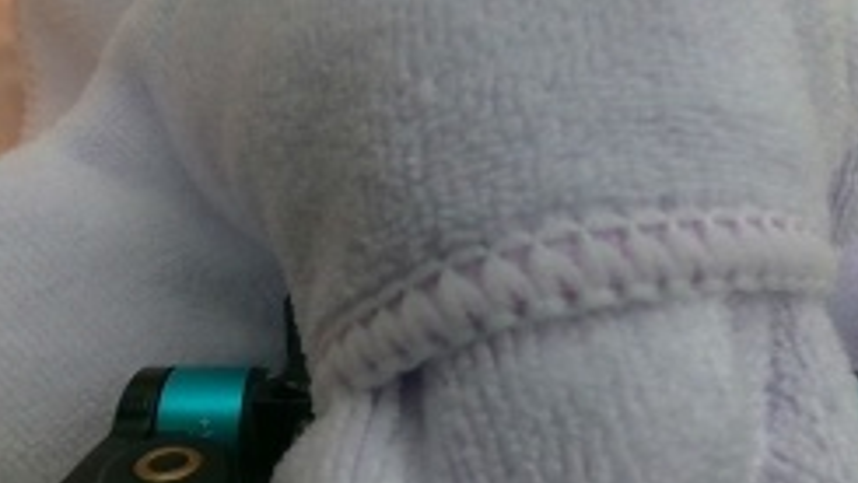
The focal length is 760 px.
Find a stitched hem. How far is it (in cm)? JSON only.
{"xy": [607, 260], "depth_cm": 5.9}
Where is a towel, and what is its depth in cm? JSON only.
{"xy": [481, 113], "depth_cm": 6.2}
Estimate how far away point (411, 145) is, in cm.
6.3
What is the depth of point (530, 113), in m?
0.061
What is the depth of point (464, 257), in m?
0.061
